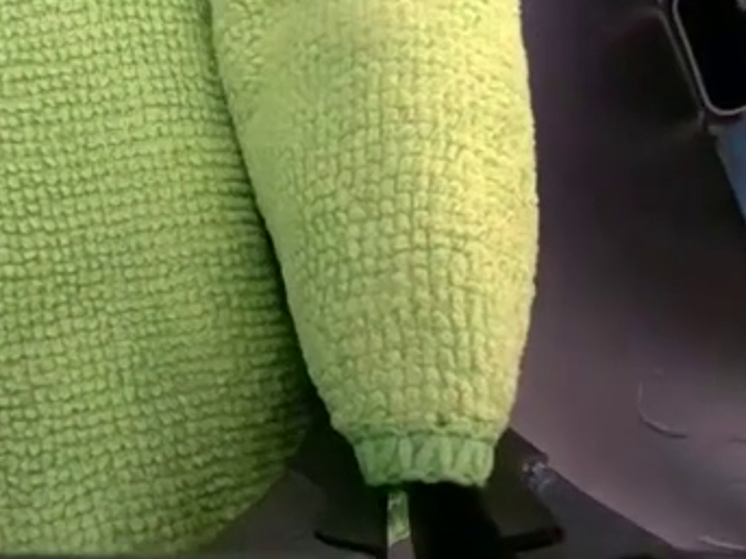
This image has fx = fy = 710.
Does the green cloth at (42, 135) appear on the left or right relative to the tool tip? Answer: left
